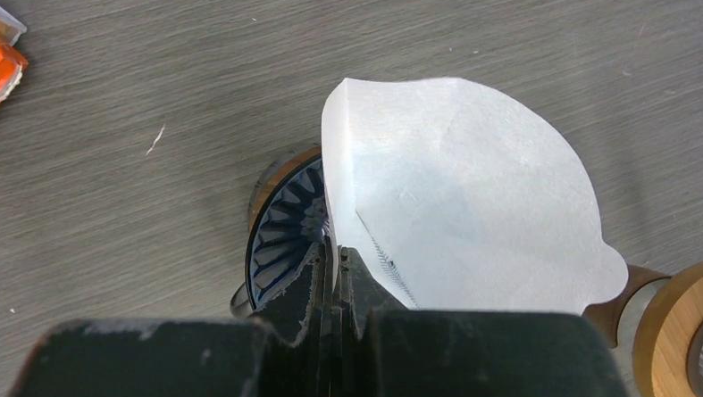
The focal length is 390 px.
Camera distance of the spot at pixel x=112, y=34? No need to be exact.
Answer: Estimated at 10 in.
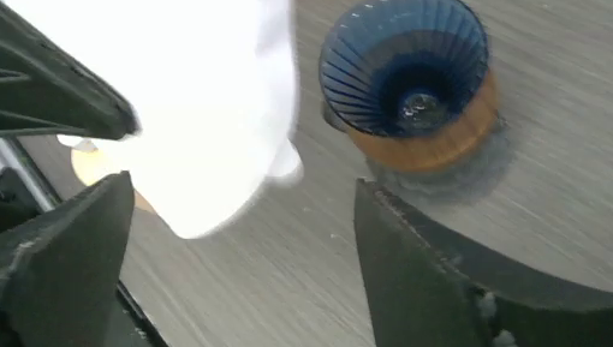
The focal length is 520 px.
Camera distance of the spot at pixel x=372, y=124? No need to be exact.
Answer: Estimated at 13 in.
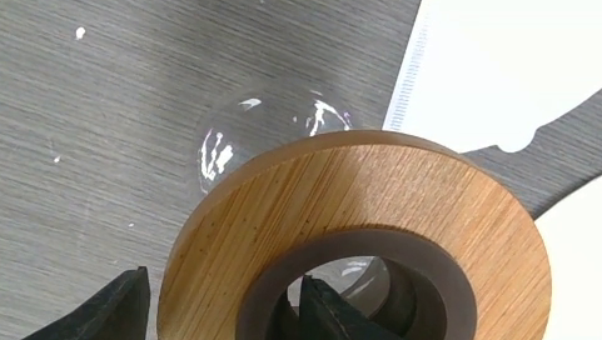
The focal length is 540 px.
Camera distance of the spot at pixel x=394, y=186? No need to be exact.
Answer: Estimated at 5 in.
